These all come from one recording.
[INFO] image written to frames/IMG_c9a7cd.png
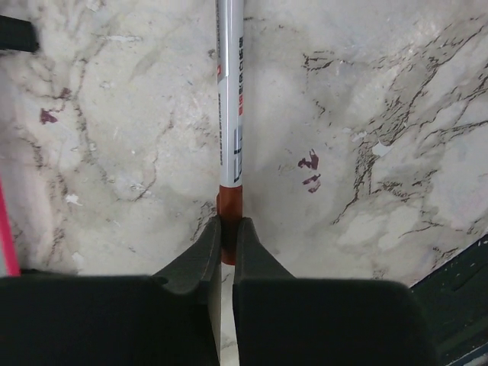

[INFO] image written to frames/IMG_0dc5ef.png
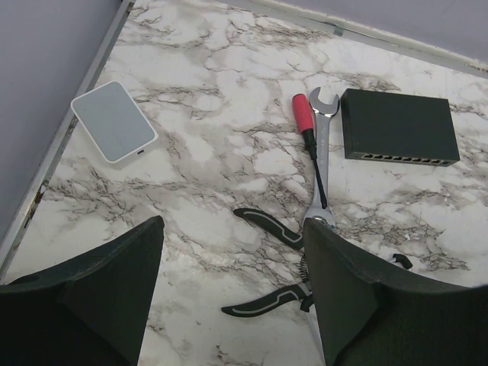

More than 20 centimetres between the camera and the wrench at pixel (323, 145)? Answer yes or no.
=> Yes
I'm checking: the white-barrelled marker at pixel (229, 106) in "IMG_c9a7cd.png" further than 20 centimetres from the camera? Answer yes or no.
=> No
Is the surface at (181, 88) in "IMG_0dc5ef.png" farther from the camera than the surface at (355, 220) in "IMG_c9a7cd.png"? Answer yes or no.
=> Yes
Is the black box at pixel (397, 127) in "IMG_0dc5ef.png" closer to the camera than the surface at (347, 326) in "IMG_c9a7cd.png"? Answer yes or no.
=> No
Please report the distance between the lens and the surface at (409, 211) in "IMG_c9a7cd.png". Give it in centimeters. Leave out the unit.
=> 15.1
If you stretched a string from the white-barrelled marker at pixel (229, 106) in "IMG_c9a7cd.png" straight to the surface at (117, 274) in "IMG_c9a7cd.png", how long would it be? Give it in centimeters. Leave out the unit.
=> 12.9
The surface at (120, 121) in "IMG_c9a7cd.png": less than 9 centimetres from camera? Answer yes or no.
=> No
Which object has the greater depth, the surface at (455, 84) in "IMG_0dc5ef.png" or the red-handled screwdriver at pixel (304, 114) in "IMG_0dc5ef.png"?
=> surface at (455, 84) in "IMG_0dc5ef.png"
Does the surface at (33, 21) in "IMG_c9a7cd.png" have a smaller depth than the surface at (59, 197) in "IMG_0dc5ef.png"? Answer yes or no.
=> Yes
